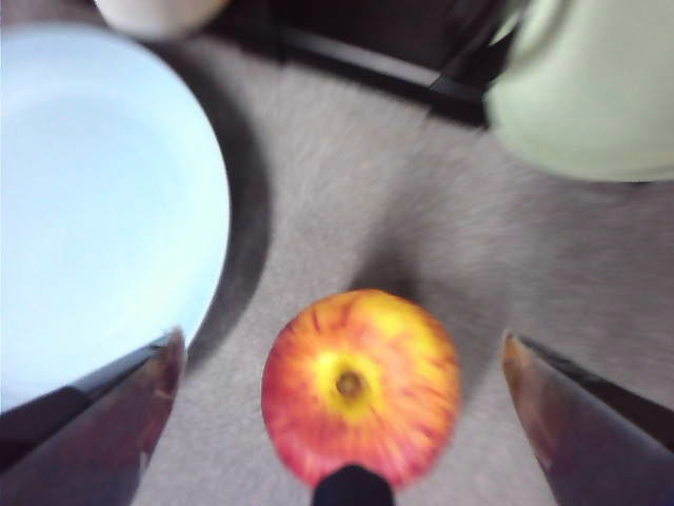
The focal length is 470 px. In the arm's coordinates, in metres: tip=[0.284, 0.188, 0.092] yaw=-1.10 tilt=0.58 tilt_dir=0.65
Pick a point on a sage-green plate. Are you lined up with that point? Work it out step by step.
Sage-green plate: at (590, 91)
Going straight down, the gripper lands at: (352, 344)
Gap right in the picture ≈ 0.088 m
Gap up in the picture ≈ 0.096 m
Picture right, in the arm's axes = (cos(yaw), sin(yaw)) = (cos(-1.10), sin(-1.10)) = (0.454, -0.891)
Picture up, in the arm's axes = (-sin(yaw), cos(yaw)) = (0.891, 0.454)
Move = gap right × picture right + gap up × picture up = 0.088 × (0.454, -0.891) + 0.096 × (0.891, 0.454) = (0.125, -0.035) m
Goal = tip + move = (0.284, 0.188) + (0.125, -0.035) = (0.409, 0.153) m
Length of the move = √(0.125² + (-0.035)²) = 0.130 m
Lined up (within 0.02 m)? 0.130 ≥ 0.02, so no
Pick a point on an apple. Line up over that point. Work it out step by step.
Apple: at (362, 385)
Going straight down, the gripper lands at: (352, 344)
Gap right in the picture ≈ 0.003 m
Gap up in the picture ≈ -0.013 m
Picture right, in the arm's axes = (cos(yaw), sin(yaw)) = (cos(-1.10), sin(-1.10)) = (0.454, -0.891)
Picture up, in the arm's axes = (-sin(yaw), cos(yaw)) = (0.891, 0.454)
Move = gap right × picture right + gap up × picture up = 0.003 × (0.454, -0.891) + (-0.013) × (0.891, 0.454) = (-0.010, -0.009) m
Goal = tip + move = (0.284, 0.188) + (-0.010, -0.009) = (0.274, 0.179) m
Length of the move = √((-0.010)² + (-0.009)²) = 0.013 m
Lined up already (within 0.02 m)? 0.013 < 0.02, so yes
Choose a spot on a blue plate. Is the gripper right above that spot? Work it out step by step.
Blue plate: at (95, 210)
Going straight down, the gripper lands at: (352, 344)
Gap right in the picture ≈ -0.134 m
Gap up in the picture ≈ 0.066 m
Picture right, in the arm's axes = (cos(yaw), sin(yaw)) = (cos(-1.10), sin(-1.10)) = (0.454, -0.891)
Picture up, in the arm's axes = (-sin(yaw), cos(yaw)) = (0.891, 0.454)
Move = gap right × picture right + gap up × picture up = -0.134 × (0.454, -0.891) + 0.066 × (0.891, 0.454) = (-0.002, 0.149) m
Goal = tip + move = (0.284, 0.188) + (-0.002, 0.149) = (0.282, 0.337) m
Length of the move = √((-0.002)² + 0.149²) = 0.149 m
Lined up (within 0.02 m)? 0.149 ≥ 0.02, so no
